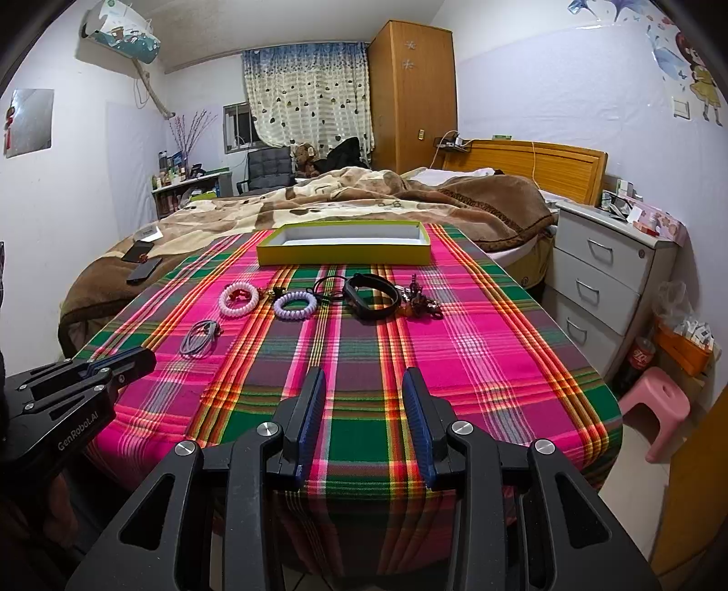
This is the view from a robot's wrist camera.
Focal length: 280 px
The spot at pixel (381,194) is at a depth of 128.9 centimeters.
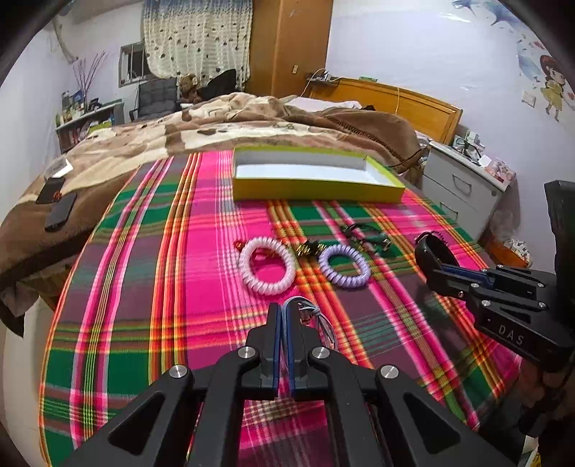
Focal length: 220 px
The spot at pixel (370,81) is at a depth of 127.2 centimeters.
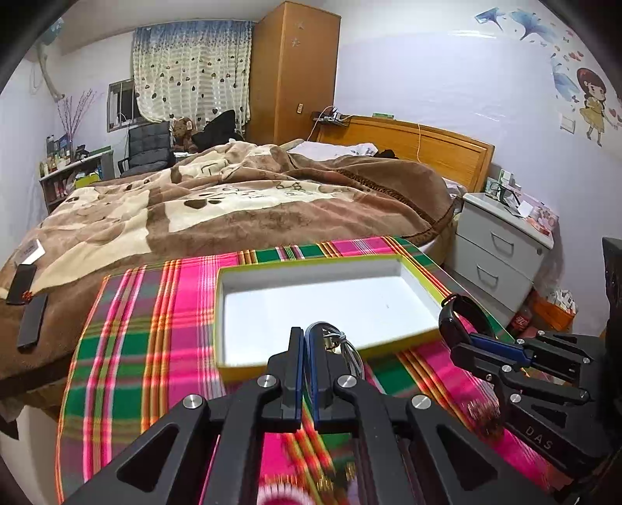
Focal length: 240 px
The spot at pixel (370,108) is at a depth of 146.3 centimeters.
